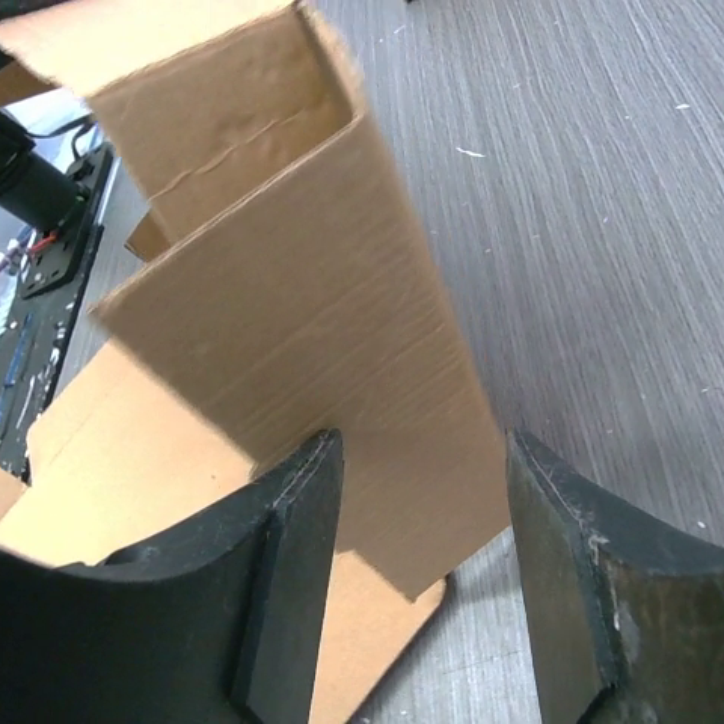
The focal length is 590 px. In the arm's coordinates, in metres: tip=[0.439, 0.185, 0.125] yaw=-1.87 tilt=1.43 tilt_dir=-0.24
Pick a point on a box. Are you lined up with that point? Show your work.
Box: pixel (287, 315)
Where the gripper would land if lowered straight down: (501, 516)
Gap right in the image ≈ -0.011 m
Gap up in the image ≈ 0.012 m
Image right, in the arm's axes = (cos(yaw), sin(yaw)) = (cos(-1.87), sin(-1.87)) = (-0.295, -0.956)
Image up, in the arm's axes = (-sin(yaw), cos(yaw)) = (0.956, -0.295)
Move = gap right * image right + gap up * image up = -0.011 * (-0.295, -0.956) + 0.012 * (0.956, -0.295) = (0.015, 0.007) m
Target = tip + move = (0.439, 0.185) + (0.015, 0.007) = (0.454, 0.192) m
Length of the move = sqrt(0.015^2 + 0.007^2) = 0.017 m
Lined up (within 0.02 m)? 0.017 < 0.02, so yes
